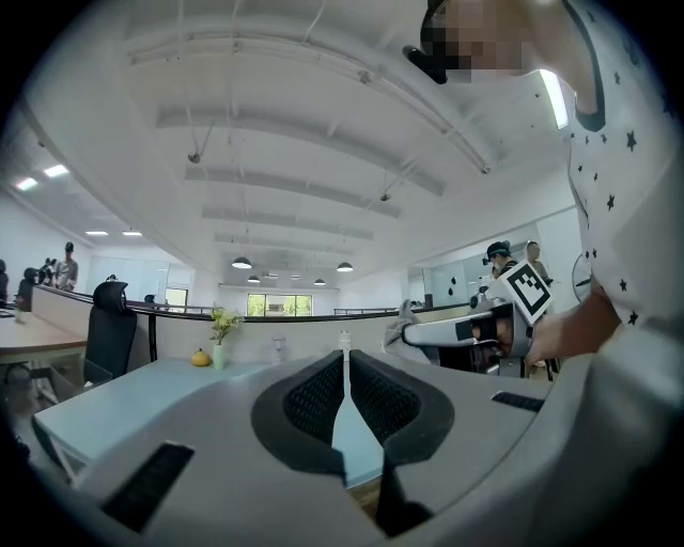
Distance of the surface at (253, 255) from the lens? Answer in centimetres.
That's 572.3 centimetres.
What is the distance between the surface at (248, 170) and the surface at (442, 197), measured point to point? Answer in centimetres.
I get 443.8 centimetres.
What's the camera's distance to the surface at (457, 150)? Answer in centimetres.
The depth is 189.5 centimetres.
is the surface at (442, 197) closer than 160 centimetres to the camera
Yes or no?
no
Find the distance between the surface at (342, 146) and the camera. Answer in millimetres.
About 2261 millimetres.
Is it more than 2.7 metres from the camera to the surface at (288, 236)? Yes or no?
yes
